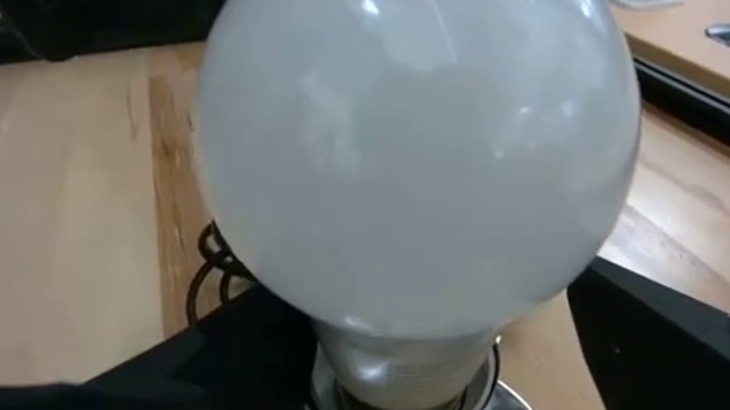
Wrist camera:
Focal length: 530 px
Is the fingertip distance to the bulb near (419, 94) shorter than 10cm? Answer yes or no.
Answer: Yes.
